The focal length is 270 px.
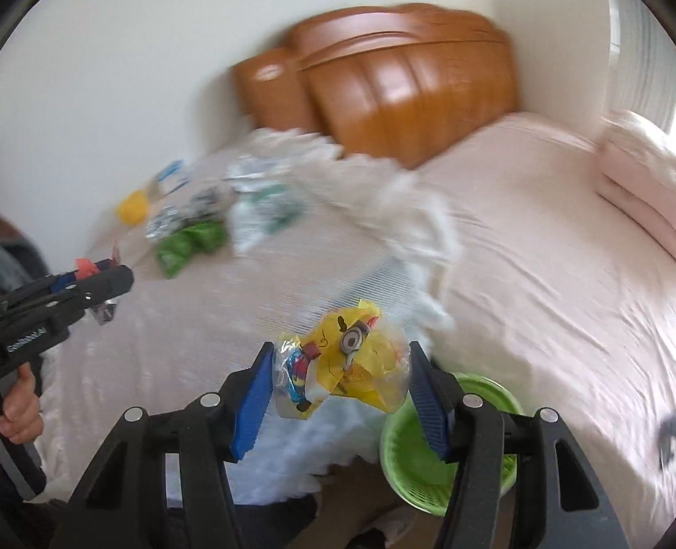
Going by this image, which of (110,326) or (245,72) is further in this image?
(245,72)

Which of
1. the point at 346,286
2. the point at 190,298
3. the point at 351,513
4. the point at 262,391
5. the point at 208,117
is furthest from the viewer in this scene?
the point at 351,513

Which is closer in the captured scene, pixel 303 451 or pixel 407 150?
pixel 303 451

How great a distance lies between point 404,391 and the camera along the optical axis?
10.2cm

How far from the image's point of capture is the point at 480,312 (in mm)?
534

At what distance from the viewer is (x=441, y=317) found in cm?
35.1

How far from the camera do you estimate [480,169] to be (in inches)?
32.25

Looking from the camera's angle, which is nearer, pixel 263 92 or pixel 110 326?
pixel 110 326

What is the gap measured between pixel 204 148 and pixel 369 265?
588 millimetres

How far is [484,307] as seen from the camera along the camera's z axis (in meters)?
0.536

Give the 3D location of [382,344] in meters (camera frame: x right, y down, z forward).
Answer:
(0.018, 0.029, 0.108)

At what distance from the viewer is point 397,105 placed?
681mm

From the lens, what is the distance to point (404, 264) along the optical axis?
0.285 m

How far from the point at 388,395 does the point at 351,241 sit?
21.4cm

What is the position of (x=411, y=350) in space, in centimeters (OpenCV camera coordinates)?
(3.1, 3.2, 10.9)

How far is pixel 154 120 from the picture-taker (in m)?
0.472

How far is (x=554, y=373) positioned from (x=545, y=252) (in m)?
0.341

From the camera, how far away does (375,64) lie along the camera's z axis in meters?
0.600

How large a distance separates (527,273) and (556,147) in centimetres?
84.7

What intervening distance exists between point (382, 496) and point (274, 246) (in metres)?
0.932

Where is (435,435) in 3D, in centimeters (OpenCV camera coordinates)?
(3.1, 5.0, 7.1)

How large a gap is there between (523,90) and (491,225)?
118.7 cm

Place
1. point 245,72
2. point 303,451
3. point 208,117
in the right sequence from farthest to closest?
1. point 208,117
2. point 245,72
3. point 303,451
